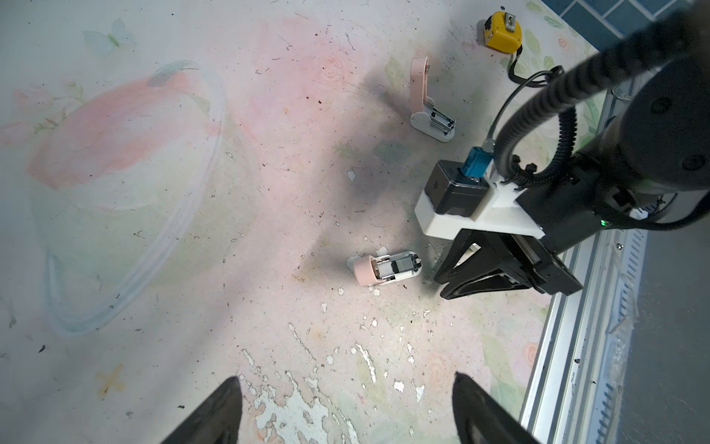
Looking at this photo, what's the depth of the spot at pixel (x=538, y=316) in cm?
It's about 32.7 cm away.
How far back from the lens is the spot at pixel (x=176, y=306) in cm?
Estimated at 22.5 cm.
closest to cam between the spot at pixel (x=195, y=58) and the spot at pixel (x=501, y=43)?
the spot at pixel (x=195, y=58)
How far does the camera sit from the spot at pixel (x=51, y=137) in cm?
Roughly 22.9 cm.
